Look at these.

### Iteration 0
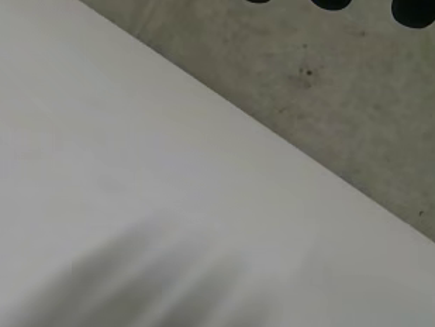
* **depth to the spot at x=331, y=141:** 0.647 m

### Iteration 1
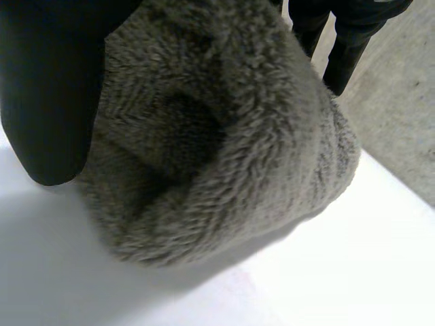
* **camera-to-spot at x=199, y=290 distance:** 0.264 m
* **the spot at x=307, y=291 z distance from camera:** 0.301 m
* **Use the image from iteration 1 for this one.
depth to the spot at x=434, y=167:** 0.503 m
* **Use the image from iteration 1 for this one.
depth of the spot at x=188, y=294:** 0.259 m
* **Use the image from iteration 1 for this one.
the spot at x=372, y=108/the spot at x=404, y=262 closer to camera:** The spot at x=404, y=262
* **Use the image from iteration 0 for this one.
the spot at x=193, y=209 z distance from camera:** 0.377 m
